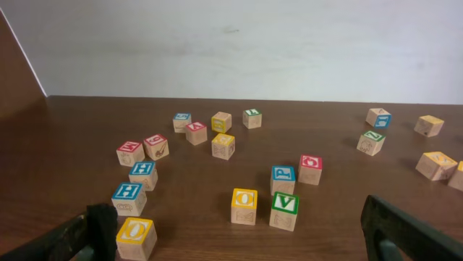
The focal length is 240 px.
The block @ (244,196) is roughly 3 cm across.
At its longest, the block @ (244,196) measures roughly 4 cm.
Looking through the camera, the block @ (244,196) is about 29 cm away.
The camera sees the yellow-faced cube @ (222,118) at a depth of 47 cm.
